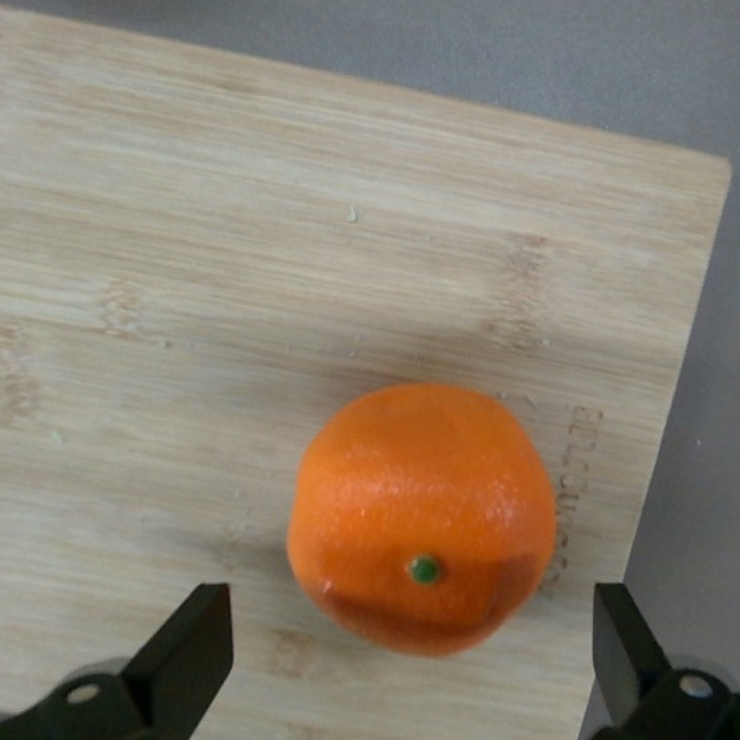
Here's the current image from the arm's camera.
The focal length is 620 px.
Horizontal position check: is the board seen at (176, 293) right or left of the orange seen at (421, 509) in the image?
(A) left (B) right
A
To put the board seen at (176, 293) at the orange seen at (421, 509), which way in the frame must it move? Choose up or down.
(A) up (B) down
B
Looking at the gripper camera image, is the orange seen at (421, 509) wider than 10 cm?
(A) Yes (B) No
B
